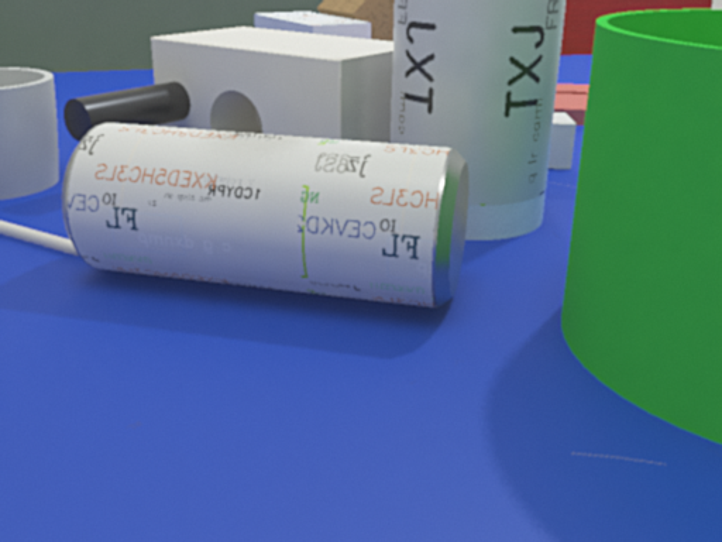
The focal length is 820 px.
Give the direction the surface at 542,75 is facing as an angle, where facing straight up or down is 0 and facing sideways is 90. approximately 90°
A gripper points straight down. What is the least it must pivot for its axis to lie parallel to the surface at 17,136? approximately 3°
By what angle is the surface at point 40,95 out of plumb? approximately 1°
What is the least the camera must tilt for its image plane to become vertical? approximately 22°
